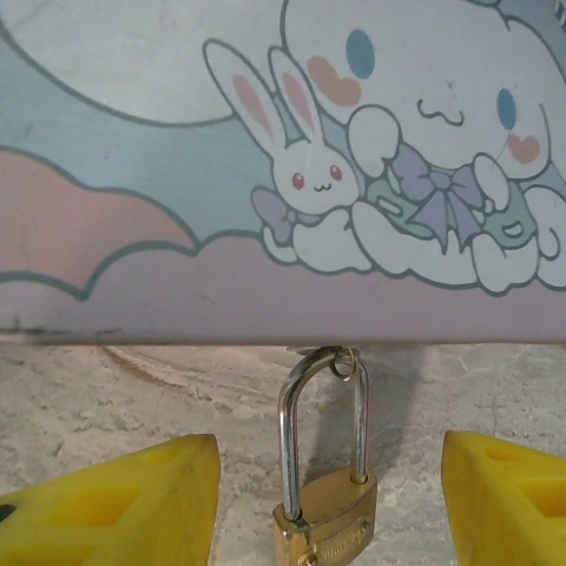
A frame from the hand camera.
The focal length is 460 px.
is the padlock at <324, 518> within 20 millimeters of the gripper axis? Return JSON.

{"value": false}

So the gripper's too close to the shackle at <333, 356> — which way should it move in the image, up or down? Return JSON.

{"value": "down"}

